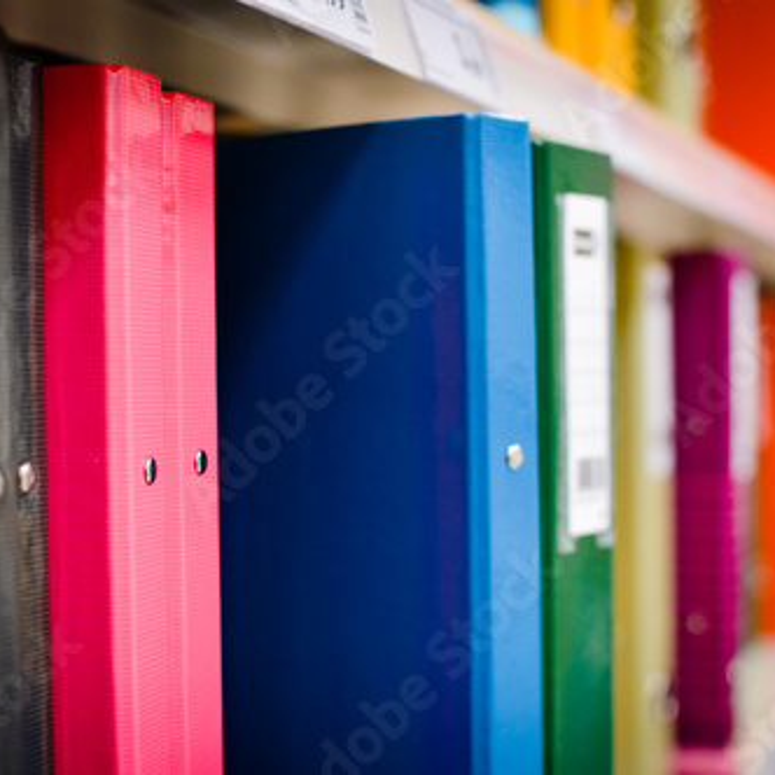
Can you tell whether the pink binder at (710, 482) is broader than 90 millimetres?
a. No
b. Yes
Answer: a. No
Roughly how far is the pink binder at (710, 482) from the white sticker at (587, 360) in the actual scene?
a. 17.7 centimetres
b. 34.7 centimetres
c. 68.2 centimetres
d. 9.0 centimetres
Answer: b. 34.7 centimetres
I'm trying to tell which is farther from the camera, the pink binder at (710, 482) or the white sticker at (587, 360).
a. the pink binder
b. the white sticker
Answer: a. the pink binder
